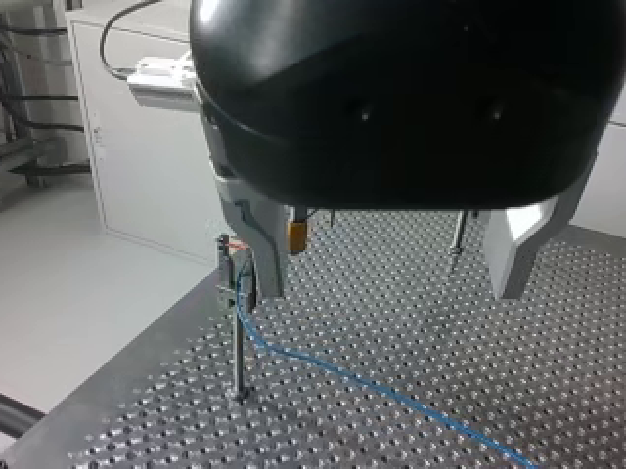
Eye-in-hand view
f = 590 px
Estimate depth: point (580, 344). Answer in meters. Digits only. 0.637
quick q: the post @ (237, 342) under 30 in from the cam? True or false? True
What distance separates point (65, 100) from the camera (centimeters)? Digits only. 210.7
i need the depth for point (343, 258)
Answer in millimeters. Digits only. 763
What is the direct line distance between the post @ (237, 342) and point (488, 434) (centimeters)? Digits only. 24.0
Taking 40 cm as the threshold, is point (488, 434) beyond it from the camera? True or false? True
